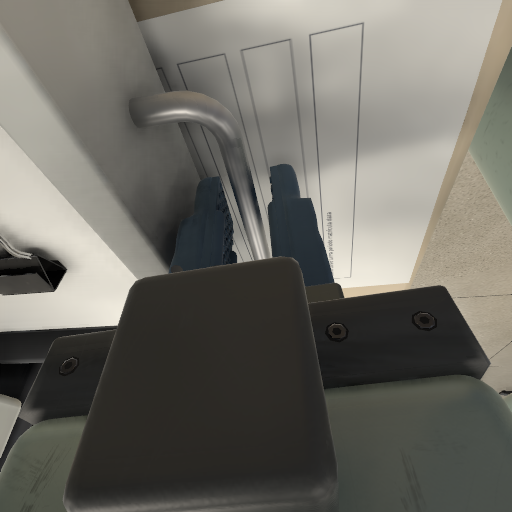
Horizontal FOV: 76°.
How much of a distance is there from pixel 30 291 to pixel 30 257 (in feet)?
0.073

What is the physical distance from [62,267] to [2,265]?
0.089 feet

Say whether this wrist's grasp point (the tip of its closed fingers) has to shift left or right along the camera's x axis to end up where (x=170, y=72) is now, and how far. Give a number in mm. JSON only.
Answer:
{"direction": "left", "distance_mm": 32}

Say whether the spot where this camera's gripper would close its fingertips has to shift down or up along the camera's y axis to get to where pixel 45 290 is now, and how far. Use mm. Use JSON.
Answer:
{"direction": "down", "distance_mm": 47}

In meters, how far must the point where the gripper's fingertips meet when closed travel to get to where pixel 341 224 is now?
0.077

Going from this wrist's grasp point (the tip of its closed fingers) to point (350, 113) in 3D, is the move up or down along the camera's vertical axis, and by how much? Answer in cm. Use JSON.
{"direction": "up", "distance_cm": 3.5}

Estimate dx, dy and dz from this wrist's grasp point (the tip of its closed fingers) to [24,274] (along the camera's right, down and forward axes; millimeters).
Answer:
(-115, 38, 10)

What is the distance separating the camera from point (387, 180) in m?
0.177

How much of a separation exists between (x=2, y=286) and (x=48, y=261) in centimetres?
2.8

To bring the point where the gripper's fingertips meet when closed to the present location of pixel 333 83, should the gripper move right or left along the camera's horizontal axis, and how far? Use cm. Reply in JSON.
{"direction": "right", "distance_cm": 3.5}

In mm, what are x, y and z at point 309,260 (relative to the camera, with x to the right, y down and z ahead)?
(16, 1, 98)

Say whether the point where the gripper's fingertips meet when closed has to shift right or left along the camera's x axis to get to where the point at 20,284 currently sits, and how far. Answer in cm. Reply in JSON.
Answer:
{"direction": "left", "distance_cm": 12.2}

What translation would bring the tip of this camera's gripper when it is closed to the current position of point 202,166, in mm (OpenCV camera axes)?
(-25, -19, 16)

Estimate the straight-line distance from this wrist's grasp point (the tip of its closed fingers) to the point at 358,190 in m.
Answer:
0.067

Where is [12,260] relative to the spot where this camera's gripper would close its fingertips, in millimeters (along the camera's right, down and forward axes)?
(-123, 31, 12)

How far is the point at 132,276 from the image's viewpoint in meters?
0.192

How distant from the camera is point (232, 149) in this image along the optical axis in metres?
0.111

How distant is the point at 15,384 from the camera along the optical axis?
30.5 cm

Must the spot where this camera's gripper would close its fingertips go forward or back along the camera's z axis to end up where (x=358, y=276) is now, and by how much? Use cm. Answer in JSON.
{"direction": "forward", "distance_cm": 10.1}

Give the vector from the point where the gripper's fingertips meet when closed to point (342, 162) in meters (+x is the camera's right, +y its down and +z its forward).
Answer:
(0.047, -0.020, 0.012)
